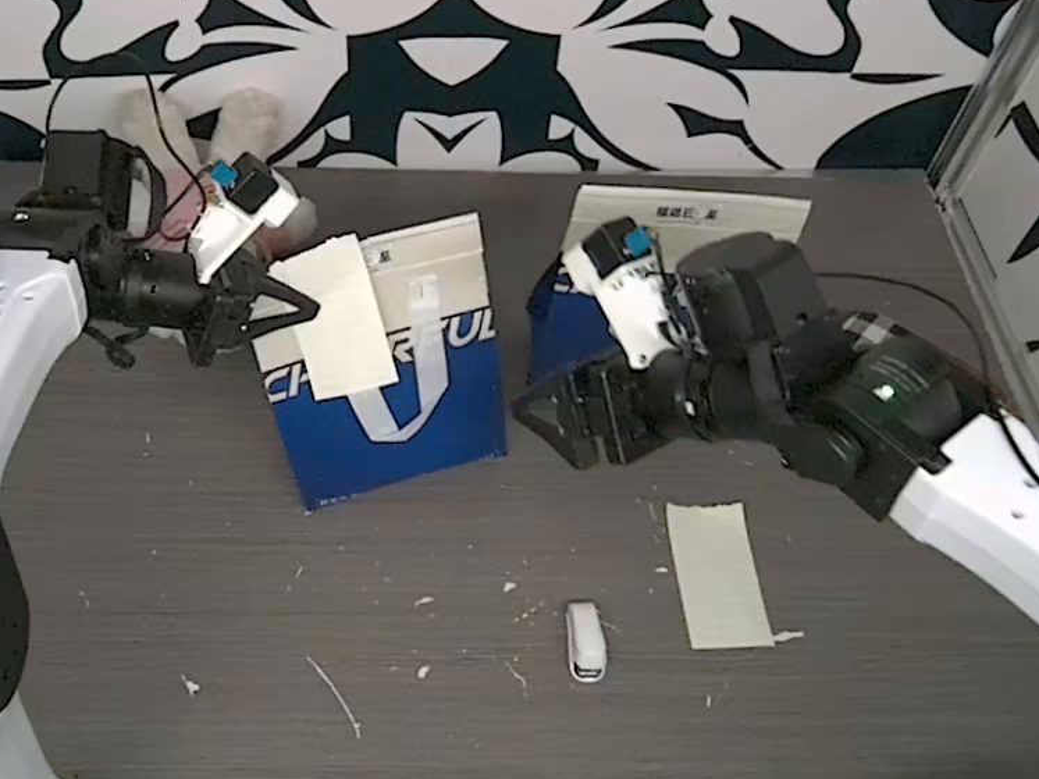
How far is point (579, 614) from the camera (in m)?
0.873
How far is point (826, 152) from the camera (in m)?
1.257
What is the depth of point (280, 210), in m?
0.746
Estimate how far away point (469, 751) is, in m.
0.833
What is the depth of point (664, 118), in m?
1.221
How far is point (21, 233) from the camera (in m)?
0.641
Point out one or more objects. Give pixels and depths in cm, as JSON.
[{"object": "small white stapler", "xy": [589, 657], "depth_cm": 84.7}]
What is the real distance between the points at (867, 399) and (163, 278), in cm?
46.1
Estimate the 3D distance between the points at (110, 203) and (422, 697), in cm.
46.9
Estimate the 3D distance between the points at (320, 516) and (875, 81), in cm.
78.6
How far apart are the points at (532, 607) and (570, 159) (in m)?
0.565
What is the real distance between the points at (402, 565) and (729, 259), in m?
0.486
